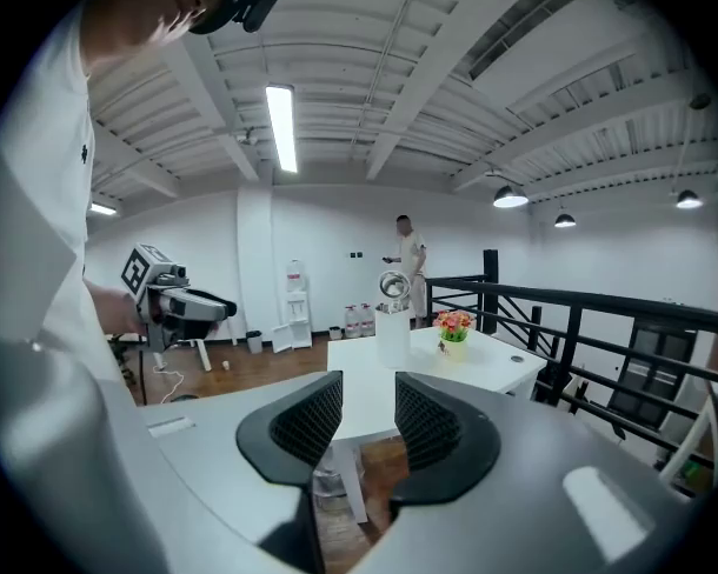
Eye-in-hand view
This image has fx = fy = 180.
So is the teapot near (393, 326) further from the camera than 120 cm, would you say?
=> nope
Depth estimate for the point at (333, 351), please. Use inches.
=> approximately 32.6 in
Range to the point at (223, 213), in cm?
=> approximately 254.6 cm
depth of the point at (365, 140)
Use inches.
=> approximately 87.2 in
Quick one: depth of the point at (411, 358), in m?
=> approximately 0.694 m
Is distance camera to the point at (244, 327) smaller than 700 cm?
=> yep
